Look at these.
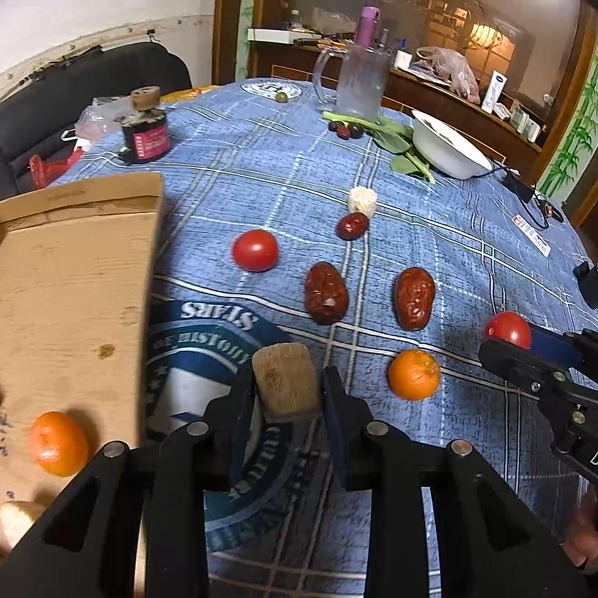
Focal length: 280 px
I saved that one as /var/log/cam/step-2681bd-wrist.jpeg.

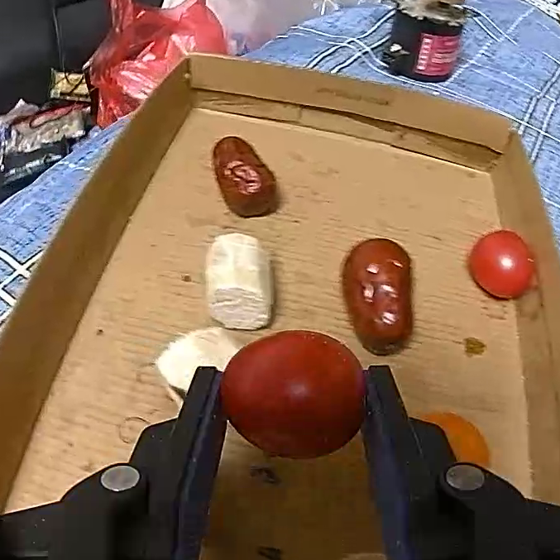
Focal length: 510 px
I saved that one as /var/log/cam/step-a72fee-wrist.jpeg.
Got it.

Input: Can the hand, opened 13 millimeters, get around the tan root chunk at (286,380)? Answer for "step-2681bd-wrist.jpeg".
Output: No.
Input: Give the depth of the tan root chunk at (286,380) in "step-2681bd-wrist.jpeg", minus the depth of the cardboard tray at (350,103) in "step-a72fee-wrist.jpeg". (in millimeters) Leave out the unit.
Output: -185
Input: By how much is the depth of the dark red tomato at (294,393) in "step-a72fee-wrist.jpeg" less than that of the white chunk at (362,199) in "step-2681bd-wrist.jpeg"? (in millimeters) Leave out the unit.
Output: 142
